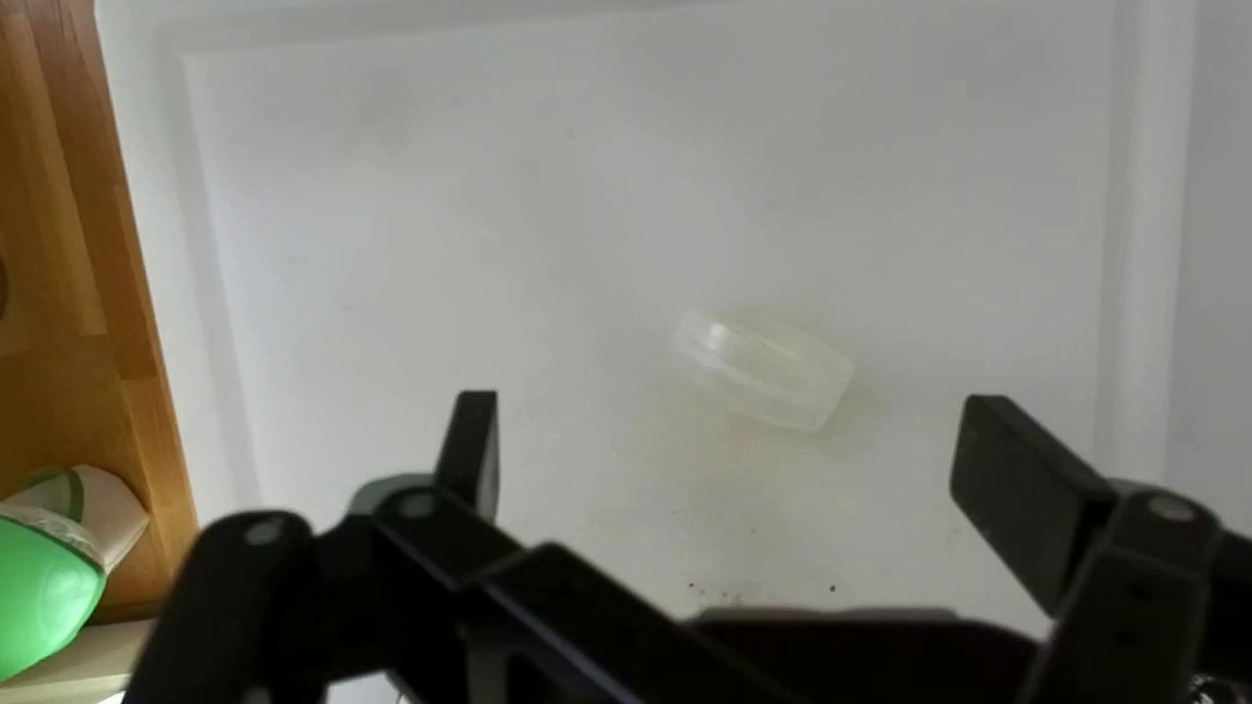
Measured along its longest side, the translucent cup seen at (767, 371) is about 5.2 cm.
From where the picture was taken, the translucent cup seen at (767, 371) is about 24.4 cm away.
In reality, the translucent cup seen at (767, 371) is 3.0 cm wide.
